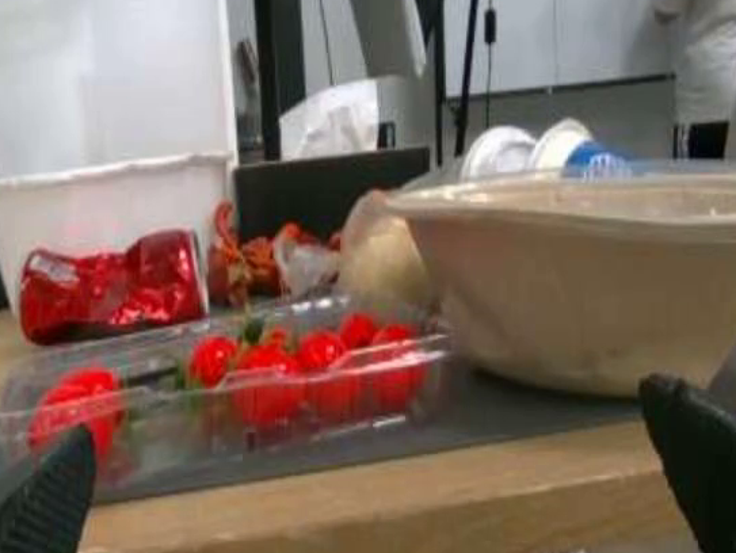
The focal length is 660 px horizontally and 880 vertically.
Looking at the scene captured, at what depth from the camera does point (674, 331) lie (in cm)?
26.5

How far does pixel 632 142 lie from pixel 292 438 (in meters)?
3.174

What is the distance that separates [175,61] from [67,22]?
0.143 metres

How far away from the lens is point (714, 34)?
2462 mm

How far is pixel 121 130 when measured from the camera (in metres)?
0.761

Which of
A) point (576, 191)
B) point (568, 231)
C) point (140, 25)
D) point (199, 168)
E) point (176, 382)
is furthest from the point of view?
point (140, 25)

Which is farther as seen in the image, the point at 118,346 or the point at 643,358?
the point at 118,346

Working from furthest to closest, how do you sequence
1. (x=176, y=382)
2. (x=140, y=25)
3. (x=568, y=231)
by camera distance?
(x=140, y=25) > (x=176, y=382) > (x=568, y=231)

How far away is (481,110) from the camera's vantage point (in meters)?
2.919

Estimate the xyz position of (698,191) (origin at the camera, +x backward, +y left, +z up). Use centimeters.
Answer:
(-34.0, -16.1, 3.0)

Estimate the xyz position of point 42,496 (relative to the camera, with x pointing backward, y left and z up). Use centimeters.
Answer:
(-8.9, 4.7, -2.4)

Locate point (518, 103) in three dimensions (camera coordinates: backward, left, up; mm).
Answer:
(-3028, -659, 556)

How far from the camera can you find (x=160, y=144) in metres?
0.771

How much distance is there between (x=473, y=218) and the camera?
27.7 cm

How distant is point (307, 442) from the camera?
26.7 cm

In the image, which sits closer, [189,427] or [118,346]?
[189,427]

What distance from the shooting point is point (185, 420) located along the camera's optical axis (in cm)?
24.0

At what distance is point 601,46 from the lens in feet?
9.301

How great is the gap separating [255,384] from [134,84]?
591 mm

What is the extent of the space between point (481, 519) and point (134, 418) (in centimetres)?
12.6

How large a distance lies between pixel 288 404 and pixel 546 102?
299.3 centimetres

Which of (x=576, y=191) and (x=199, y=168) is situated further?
(x=199, y=168)

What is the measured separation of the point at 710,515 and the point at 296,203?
656 millimetres
